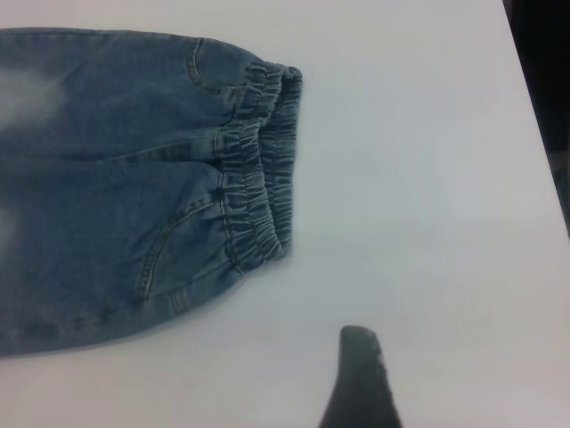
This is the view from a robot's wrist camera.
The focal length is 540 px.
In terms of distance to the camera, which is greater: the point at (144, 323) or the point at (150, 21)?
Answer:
The point at (150, 21).
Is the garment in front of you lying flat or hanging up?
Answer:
Lying flat
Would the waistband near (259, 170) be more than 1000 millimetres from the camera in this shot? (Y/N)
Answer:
N.
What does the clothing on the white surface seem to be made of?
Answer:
Denim
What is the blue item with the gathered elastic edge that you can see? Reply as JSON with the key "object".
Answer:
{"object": "pants"}
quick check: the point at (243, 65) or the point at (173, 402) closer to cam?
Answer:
The point at (173, 402).
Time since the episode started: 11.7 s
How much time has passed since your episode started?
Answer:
11.7 seconds have passed since the episode started.
